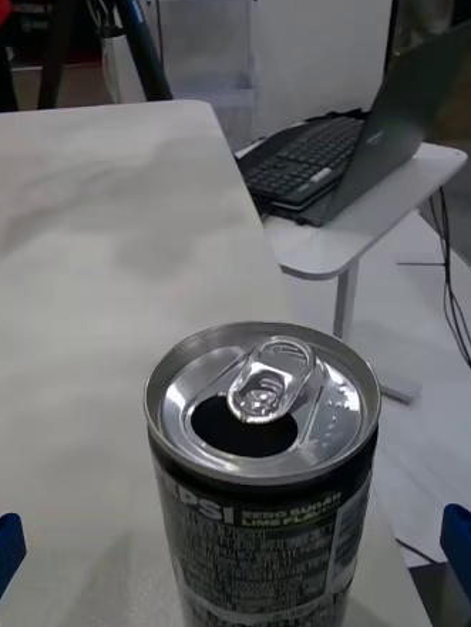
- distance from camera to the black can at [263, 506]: 4 in
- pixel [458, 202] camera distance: 98 in
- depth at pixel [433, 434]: 53 in
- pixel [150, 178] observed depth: 21 in
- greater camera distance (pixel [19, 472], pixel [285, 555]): Pixel [19, 472]
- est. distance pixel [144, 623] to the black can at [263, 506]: 4 in
